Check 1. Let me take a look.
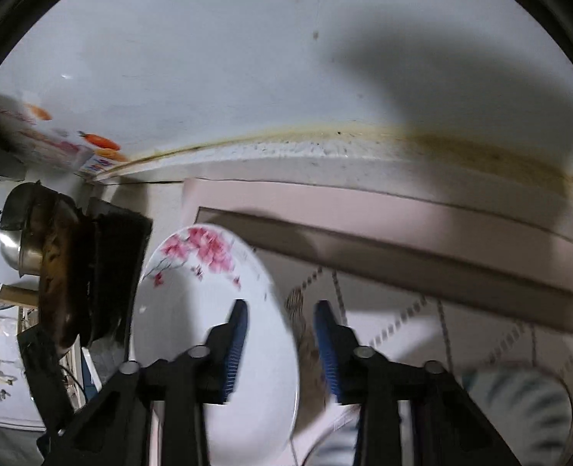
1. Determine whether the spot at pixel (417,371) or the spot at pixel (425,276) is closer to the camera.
When the spot at pixel (417,371) and the spot at pixel (425,276) are compared by distance to the camera, the closer is the spot at pixel (417,371).
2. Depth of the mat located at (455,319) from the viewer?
The distance from the camera to the mat located at (455,319) is 3.9 inches.
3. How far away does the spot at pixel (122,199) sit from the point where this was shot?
The image puts the spot at pixel (122,199) at a depth of 16.1 inches.
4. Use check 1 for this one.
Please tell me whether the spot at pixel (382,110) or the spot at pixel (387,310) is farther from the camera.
Between the spot at pixel (387,310) and the spot at pixel (382,110), the one that lies farther from the camera is the spot at pixel (387,310).
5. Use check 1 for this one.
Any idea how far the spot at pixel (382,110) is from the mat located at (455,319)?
Between the spot at pixel (382,110) and the mat located at (455,319), the distance is 4.3 inches.
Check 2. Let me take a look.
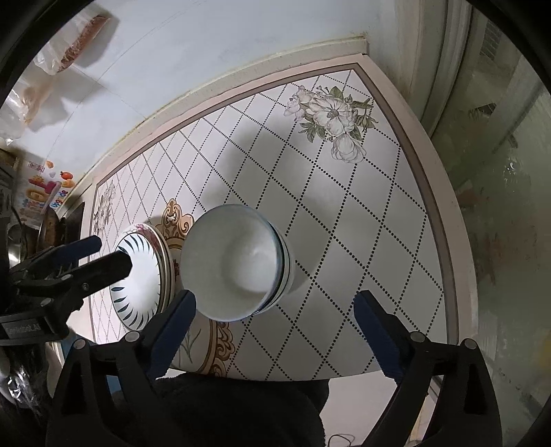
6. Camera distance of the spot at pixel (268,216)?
The spot at pixel (268,216) is at a depth of 11.8 inches.
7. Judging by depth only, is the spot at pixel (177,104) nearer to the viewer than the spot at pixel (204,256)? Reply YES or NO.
NO
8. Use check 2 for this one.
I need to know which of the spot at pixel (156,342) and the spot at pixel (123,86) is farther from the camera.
Looking at the spot at pixel (156,342) and the spot at pixel (123,86), the one further back is the spot at pixel (123,86).
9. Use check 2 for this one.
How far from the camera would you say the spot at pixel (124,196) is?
The spot at pixel (124,196) sits 17.4 inches from the camera.
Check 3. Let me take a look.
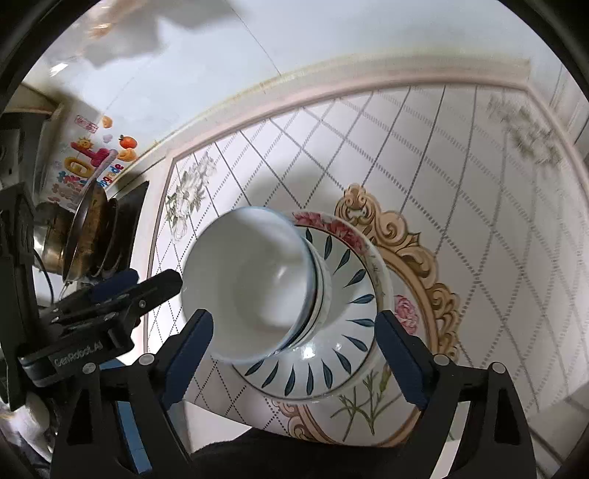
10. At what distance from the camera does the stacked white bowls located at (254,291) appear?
The depth of the stacked white bowls located at (254,291) is 8.0 inches.
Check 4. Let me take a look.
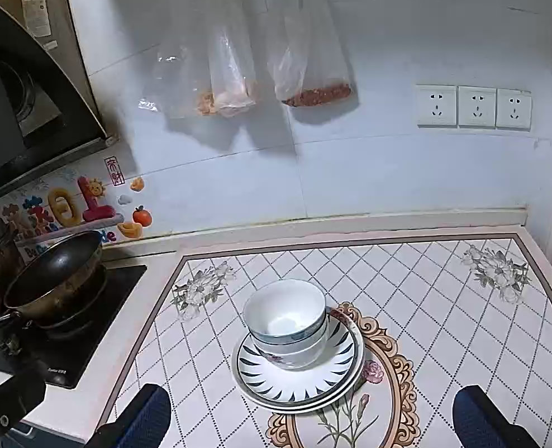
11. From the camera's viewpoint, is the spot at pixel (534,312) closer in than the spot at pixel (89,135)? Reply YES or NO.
YES
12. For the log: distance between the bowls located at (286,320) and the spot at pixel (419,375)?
A string stretched from the bowls located at (286,320) to the spot at pixel (419,375) would measure 8.7 inches.
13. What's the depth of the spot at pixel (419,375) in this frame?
The camera sees the spot at pixel (419,375) at a depth of 17.5 inches.
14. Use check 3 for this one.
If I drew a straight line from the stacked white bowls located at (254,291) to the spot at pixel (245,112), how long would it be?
The spot at pixel (245,112) lies at a distance from the stacked white bowls located at (254,291) of about 15.4 inches.
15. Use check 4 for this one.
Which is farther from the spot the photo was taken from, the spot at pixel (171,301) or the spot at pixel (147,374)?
Ranking the spot at pixel (171,301) and the spot at pixel (147,374) by depth, the farther comes out as the spot at pixel (171,301).
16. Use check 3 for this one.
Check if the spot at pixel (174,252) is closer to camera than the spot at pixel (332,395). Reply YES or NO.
NO
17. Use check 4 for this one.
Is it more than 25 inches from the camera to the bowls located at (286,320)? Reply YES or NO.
NO
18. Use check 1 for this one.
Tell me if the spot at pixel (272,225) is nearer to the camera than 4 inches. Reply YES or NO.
NO
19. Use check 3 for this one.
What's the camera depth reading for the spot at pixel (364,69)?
The distance from the camera to the spot at pixel (364,69) comes out to 11.7 inches.
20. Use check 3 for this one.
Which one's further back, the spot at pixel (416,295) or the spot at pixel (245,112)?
As for the spot at pixel (416,295) and the spot at pixel (245,112), the farther away is the spot at pixel (245,112).
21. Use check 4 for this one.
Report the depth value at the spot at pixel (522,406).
The spot at pixel (522,406) has a depth from the camera of 13.5 inches.
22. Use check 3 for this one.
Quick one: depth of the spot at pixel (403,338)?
Along the camera's viewing axis, the spot at pixel (403,338) is 3.3 inches out.
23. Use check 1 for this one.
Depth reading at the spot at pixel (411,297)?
Along the camera's viewing axis, the spot at pixel (411,297) is 4.6 inches out.
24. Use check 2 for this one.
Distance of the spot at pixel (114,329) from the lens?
The spot at pixel (114,329) has a depth from the camera of 14.6 inches.
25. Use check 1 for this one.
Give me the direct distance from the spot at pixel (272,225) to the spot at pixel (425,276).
From the spot at pixel (272,225) to the spot at pixel (425,276) it is 4.4 inches.
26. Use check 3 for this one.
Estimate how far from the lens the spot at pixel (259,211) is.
The distance from the camera to the spot at pixel (259,211) comes out to 6.6 inches.
